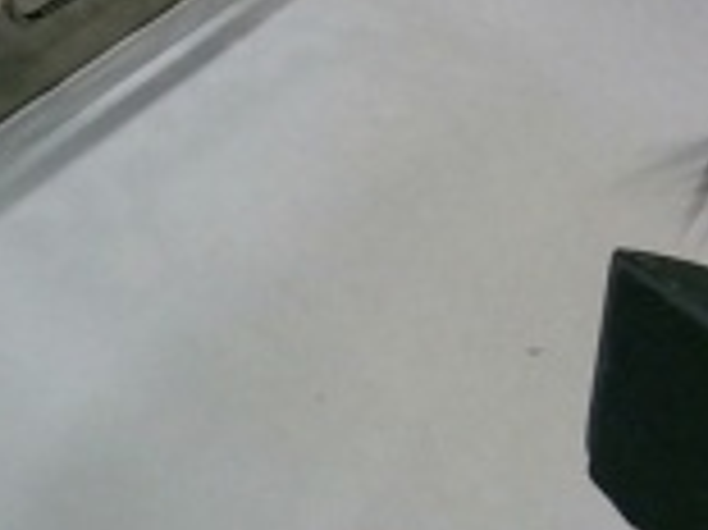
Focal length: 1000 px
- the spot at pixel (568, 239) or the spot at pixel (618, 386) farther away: The spot at pixel (568, 239).
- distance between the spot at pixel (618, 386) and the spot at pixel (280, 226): 172 mm.
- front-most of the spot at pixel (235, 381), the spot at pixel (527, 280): The spot at pixel (235, 381).
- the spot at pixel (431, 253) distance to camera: 269 mm.
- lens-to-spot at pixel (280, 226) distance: 264 mm.
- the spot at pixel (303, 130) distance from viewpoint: 285 mm.
